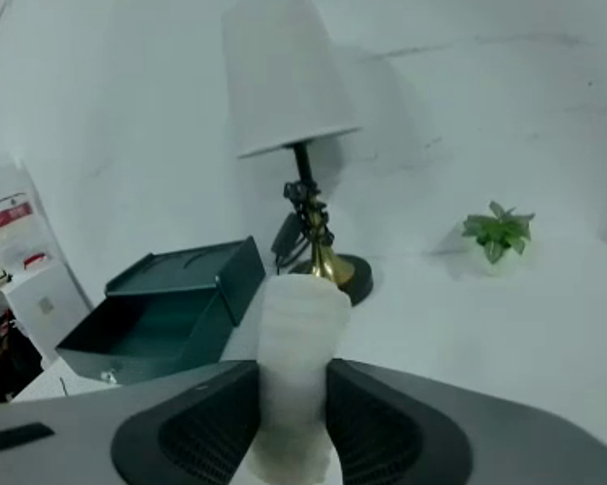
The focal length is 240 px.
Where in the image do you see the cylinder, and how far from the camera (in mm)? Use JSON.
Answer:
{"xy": [299, 365], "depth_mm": 97}

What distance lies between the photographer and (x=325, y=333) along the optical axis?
0.333ft

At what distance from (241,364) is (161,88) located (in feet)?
1.714

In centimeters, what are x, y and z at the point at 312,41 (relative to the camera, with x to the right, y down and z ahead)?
(1.1, -21.3, 21.3)

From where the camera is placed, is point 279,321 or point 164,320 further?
point 164,320

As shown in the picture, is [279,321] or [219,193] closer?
[279,321]

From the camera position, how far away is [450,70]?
0.265m

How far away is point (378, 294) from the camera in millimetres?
334

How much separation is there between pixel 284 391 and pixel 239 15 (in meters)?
0.342

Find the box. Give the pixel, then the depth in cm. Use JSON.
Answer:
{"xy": [163, 315], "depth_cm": 36.8}

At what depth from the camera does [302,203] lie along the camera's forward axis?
30.9 cm

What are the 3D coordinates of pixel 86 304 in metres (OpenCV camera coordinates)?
(-1.015, 0.299, 0.900)

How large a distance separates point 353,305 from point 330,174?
20.3 centimetres

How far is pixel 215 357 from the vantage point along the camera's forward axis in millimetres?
269

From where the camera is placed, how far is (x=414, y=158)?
12.97 inches

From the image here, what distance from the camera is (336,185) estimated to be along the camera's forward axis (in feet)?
1.250

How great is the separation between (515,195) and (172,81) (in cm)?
62.2

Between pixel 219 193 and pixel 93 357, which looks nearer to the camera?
pixel 93 357

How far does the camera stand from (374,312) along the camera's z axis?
308 millimetres
